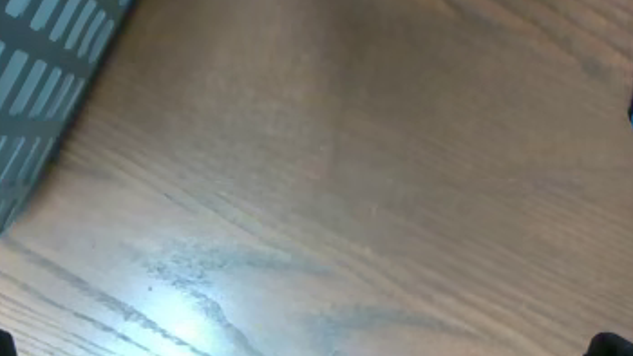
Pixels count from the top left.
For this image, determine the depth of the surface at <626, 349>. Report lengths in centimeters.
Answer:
8.6cm
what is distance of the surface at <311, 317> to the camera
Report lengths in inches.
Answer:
14.4in
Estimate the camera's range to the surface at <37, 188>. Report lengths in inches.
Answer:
13.9in
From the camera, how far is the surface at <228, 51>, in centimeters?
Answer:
36.3cm
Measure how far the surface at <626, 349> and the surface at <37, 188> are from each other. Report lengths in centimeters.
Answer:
34.4cm
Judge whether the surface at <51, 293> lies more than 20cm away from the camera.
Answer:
Yes
